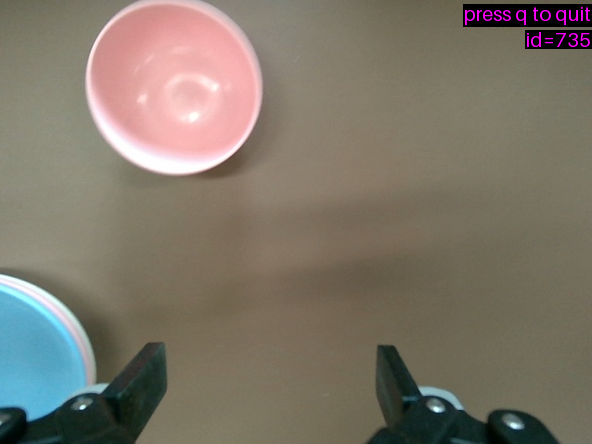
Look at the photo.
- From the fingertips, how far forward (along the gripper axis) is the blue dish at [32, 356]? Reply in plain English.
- The fingertips would draw level with the blue dish at [32, 356] after a forward move of 6.7 inches.
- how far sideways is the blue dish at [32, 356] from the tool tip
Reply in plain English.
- For the fingers to line up with the blue dish at [32, 356], the hand should shift 9.5 inches to the left.
